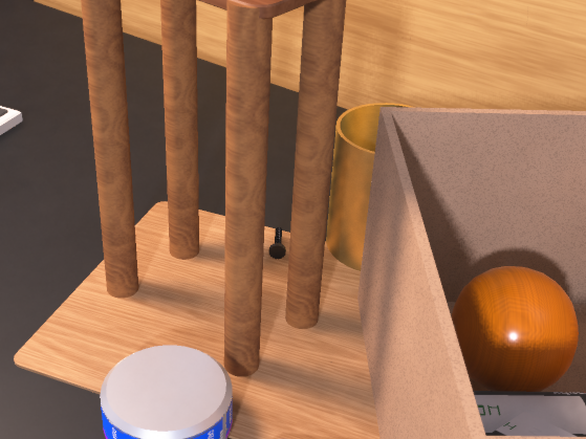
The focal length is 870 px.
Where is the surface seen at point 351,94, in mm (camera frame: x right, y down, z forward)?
(77, -165, 1150)

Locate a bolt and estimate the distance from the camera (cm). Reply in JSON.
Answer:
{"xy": [277, 246], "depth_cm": 72.4}

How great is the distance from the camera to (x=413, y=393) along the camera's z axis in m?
0.471

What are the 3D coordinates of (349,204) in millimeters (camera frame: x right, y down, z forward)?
(45, -12, 698)

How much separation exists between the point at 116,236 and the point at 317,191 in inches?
6.34

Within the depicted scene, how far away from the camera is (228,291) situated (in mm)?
577

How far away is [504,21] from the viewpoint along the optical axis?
98.3 centimetres

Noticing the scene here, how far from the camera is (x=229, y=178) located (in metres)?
0.528

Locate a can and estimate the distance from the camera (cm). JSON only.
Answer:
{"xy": [167, 407], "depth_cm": 54.0}

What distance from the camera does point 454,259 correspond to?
2.193ft

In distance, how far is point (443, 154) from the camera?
24.24 inches

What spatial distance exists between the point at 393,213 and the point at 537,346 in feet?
0.388

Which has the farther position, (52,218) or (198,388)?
(52,218)

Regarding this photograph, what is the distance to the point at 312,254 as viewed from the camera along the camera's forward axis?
0.621 meters

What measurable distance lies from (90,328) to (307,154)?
0.217 m

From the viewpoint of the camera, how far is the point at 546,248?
66.6 cm

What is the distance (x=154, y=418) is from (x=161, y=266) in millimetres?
203
